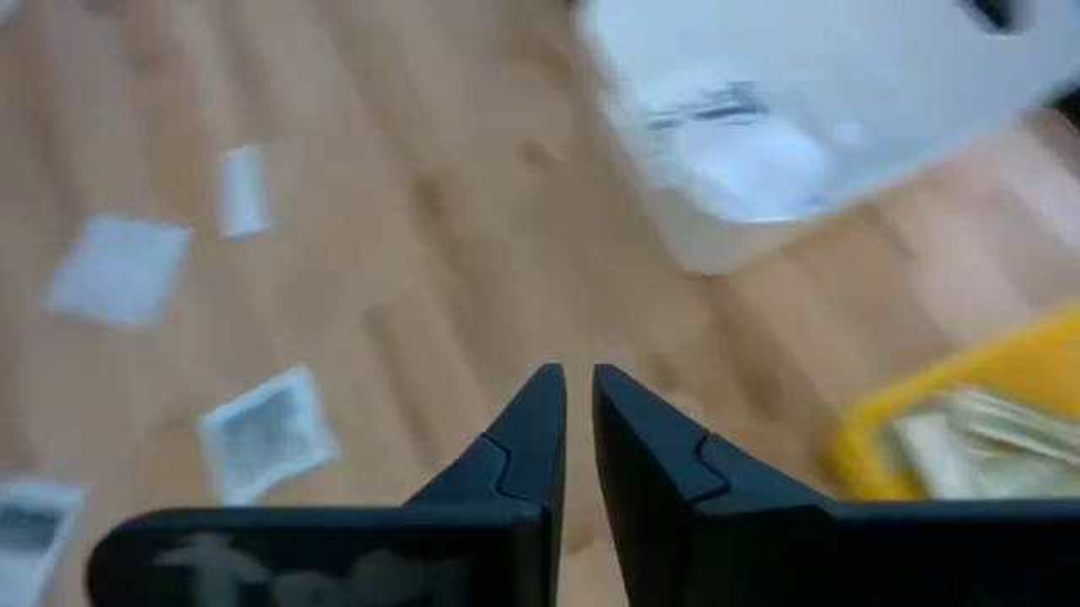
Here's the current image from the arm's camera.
If a hook dragged the plain white square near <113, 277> horizontally until it reached the nearer side edge of the picture, would it move left or right? left
A card covers exactly one half of the image, right or left. Which half must it be if the small white packet near <267, 439> is showing? right
